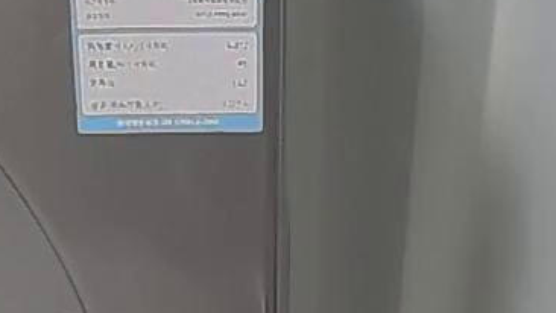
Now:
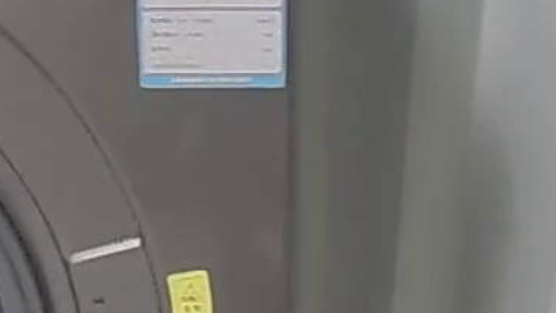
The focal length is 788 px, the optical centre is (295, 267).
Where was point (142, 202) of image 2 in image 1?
[83, 273]
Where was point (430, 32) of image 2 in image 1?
[438, 41]
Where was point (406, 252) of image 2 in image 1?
[410, 280]
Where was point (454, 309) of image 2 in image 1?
out of view
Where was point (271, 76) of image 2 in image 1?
[242, 114]
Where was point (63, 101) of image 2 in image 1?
out of view
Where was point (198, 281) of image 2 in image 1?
out of view
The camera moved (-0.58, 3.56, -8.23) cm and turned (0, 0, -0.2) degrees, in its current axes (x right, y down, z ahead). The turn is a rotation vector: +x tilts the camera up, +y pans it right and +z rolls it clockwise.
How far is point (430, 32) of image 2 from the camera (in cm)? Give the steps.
Match in image 1: (438, 41)
Lens distortion: too large to triangulate
Estimated depth ≈ 89.6 cm
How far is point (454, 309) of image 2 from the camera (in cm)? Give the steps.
Match in image 1: out of view, so can't triangulate
Estimated depth ≈ 115.3 cm
